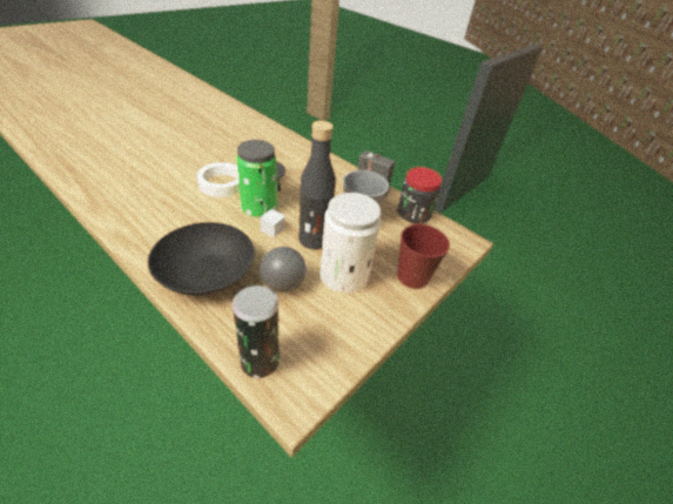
Where along the depth axis is the jar seen at (257,177), counting from the camera?
Options: 32.2 centimeters | 153.3 centimeters | 70.3 centimeters
Answer:
70.3 centimeters
How far off is the can seen at (257,330) from whoever took this picture?
Options: 44.9 centimeters | 95.9 centimeters
Answer:
44.9 centimeters
How far away from the viewer does the bottle seen at (316,188) sit?
Options: 97.2 centimeters | 150.9 centimeters | 62.6 centimeters | 234.3 centimeters
Answer:
62.6 centimeters
Which is at less depth: the surface at (148,402) or the surface at (257,373)?
Options: the surface at (148,402) | the surface at (257,373)
Answer:
the surface at (257,373)
How far is the surface at (222,273) from where the picture was taken?
Options: 44.1 centimeters | 65.3 centimeters
Answer:
65.3 centimeters
How far is the surface at (370,203) from where the picture was taken?
Options: 58.5 centimeters | 113.6 centimeters
Answer:
58.5 centimeters
How far does the surface at (193,280) lie from the point of view of this shot?
Options: 117.4 centimeters | 63.6 centimeters
Answer:
63.6 centimeters
